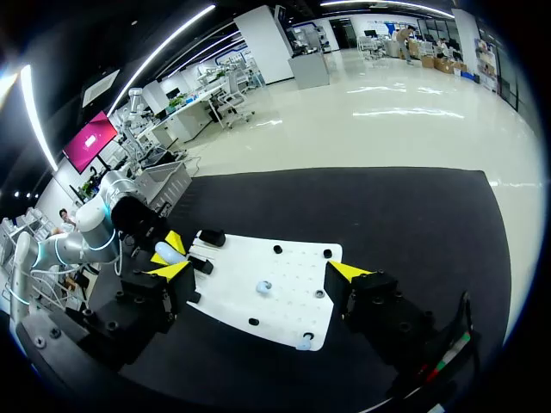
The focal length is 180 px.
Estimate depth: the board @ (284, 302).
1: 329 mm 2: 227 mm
2: 227 mm
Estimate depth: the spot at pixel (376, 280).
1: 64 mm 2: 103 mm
1: 64 mm
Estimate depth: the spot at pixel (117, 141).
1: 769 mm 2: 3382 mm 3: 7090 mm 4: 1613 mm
2: 3382 mm
